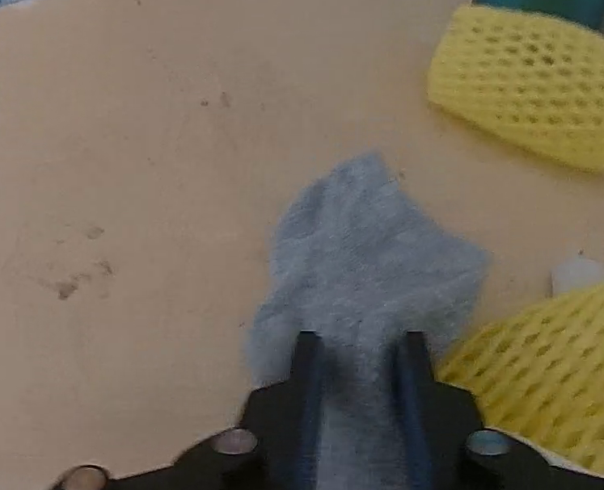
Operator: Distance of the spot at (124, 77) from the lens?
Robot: 24.1 cm
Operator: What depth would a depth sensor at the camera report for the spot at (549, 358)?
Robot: 12.1 cm
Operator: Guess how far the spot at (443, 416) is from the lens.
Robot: 8.8 cm
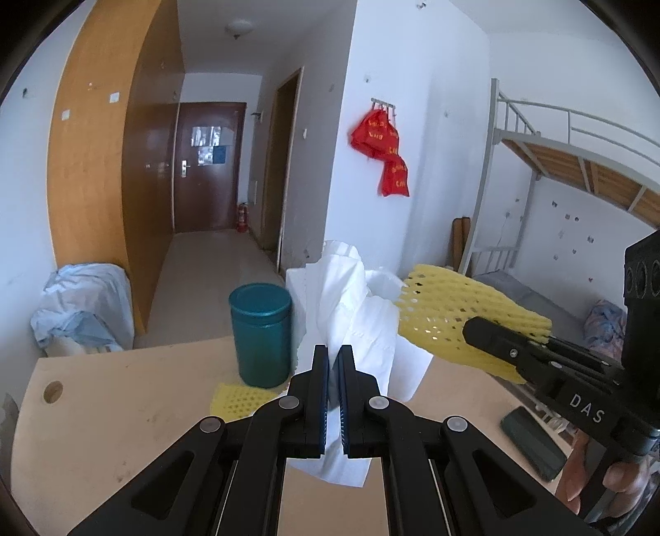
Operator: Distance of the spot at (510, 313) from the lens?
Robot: 13.4 cm
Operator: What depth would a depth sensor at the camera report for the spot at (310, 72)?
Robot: 148.8 cm
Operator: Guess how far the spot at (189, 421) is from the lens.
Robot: 27.9 cm
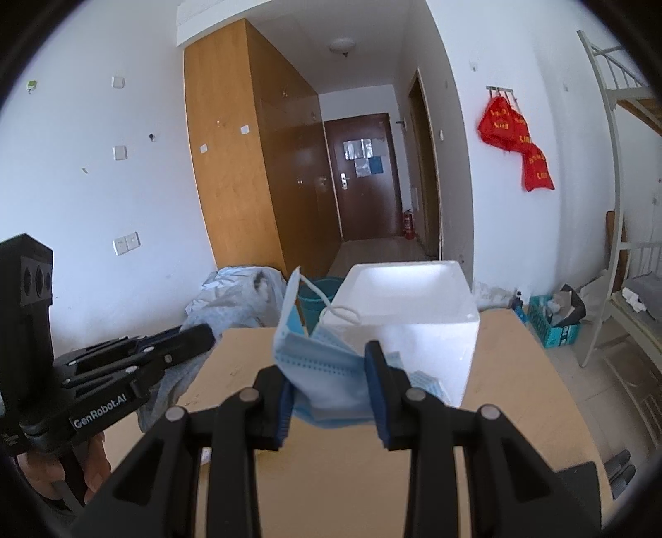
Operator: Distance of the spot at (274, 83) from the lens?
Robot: 159.9 cm
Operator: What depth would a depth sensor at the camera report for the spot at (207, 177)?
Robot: 155.6 cm
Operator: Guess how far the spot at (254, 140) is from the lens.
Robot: 141.3 cm
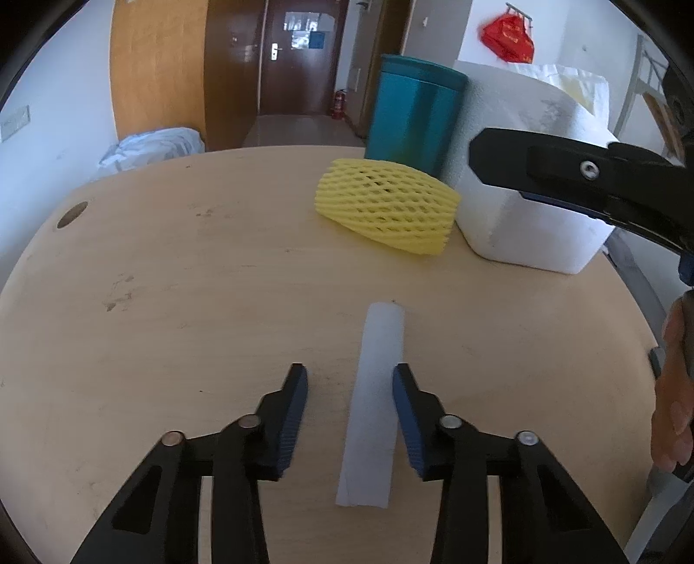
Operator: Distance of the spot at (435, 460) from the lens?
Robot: 6.4 cm
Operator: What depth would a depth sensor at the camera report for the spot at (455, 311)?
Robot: 16.7 cm
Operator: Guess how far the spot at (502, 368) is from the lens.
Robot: 14.2 cm
